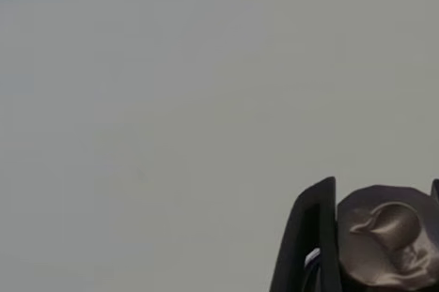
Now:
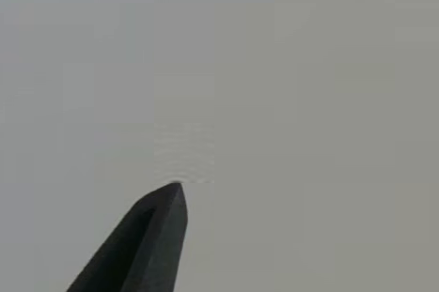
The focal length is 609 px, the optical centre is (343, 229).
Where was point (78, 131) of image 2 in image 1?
[64, 218]
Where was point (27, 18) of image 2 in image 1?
[3, 77]
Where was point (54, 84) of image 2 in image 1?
[36, 159]
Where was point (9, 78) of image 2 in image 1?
out of view
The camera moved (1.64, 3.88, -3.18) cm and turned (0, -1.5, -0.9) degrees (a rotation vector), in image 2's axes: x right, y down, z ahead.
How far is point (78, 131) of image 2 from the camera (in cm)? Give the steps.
Same point in image 1: (64, 218)
Lens distortion: small
With the camera's turn undone = (64, 218) rotated by (0, 1.5, 0.9) degrees = (83, 214)
Disparity in y = 214 − 131 = 83 px
Pixels from centre = 214 − 229 = -15 px
Depth = (focal length × move down − pixels from centre × move ahead) / disparity = (609 × 3.88 − (-15) × (-3.18)) / 83 = (2362.92 − 47.7) / 83 = 2315.22 / 83 = 27.9 cm
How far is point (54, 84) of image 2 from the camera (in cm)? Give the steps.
Same point in image 1: (36, 159)
Lens distortion: small
With the camera's turn undone = (36, 159) rotated by (0, 1.5, 0.9) degrees = (57, 155)
Disparity in y = 155 − 84 = 71 px
Pixels from centre = 155 − 229 = -74 px
Depth = (focal length × move down − pixels from centre × move ahead) / disparity = (609 × 3.88 − (-74) × (-3.18)) / 71 = (2362.92 − 235.32) / 71 = 2127.6 / 71 = 30.0 cm
